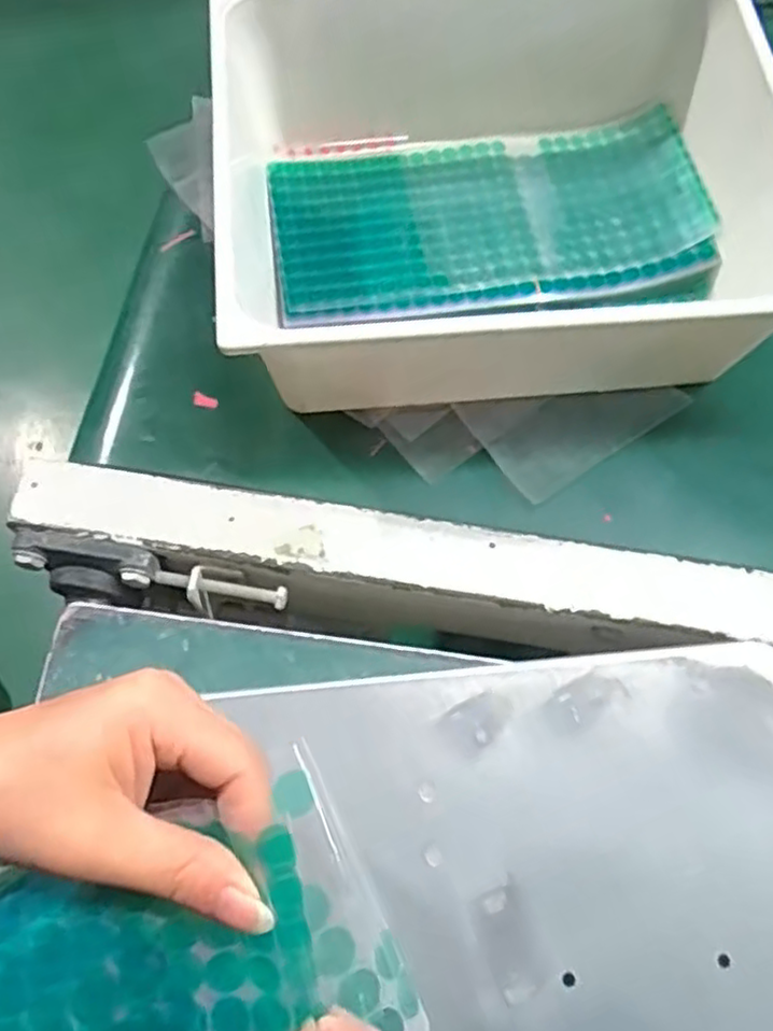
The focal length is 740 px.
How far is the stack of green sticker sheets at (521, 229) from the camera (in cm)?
54.0
